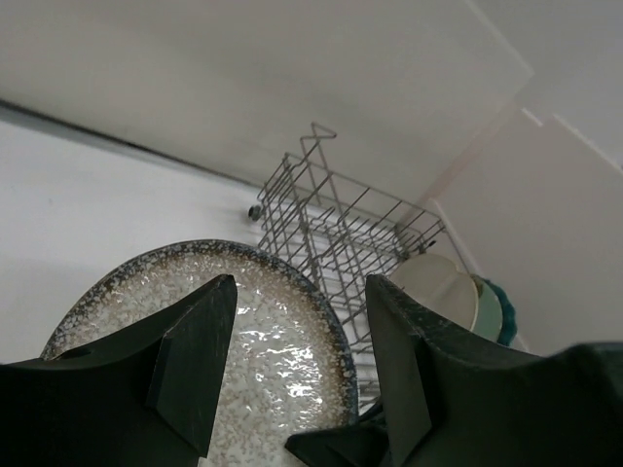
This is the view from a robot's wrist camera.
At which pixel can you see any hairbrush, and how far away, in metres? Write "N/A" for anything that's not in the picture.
N/A
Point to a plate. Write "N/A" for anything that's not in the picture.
x=263, y=350
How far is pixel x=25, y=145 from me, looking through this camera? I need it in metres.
Depth: 0.601 meters.
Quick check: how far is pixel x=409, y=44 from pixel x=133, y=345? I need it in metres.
Around 0.836 meters, point to point.
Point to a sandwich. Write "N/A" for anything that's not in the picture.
N/A
